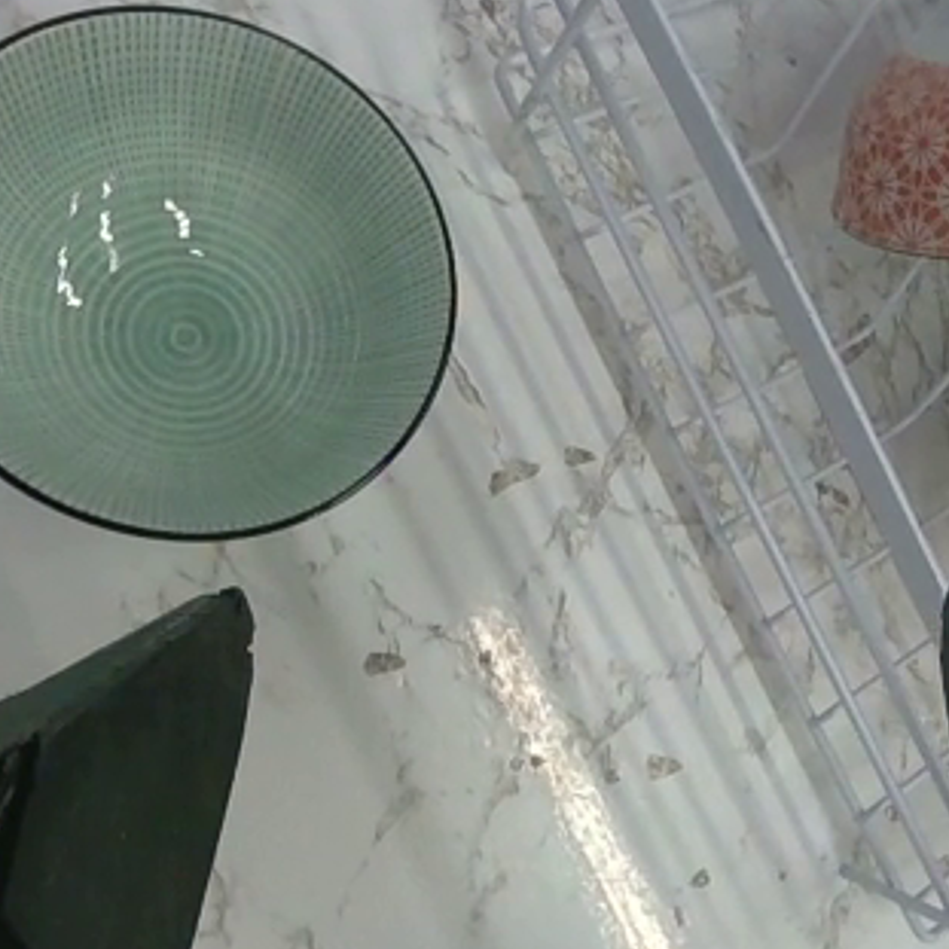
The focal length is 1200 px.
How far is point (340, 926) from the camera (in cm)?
29.2
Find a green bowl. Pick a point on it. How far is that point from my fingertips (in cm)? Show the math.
Where the fingertips would meet: at (592, 617), depth ≈ 14.9 cm
Green bowl: at (166, 251), depth ≈ 28.8 cm
Forward = object depth − fingertip depth = 28.8 − 14.9 = 13.9 cm
Right of the fingertips ≈ -10.4 cm
Down from the fingertips ≈ -7.1 cm
Straight-line distance = √(forward² + right² + down²) = √(13.9² + (-10.4)² + (-7.1)²) = 18.8 cm
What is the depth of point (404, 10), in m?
0.338
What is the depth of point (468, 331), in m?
0.331
